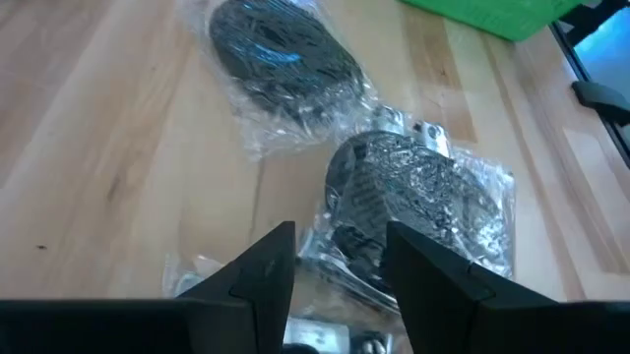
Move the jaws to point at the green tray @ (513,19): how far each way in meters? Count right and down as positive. (+0.152, -0.092)
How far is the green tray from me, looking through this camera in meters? 0.262
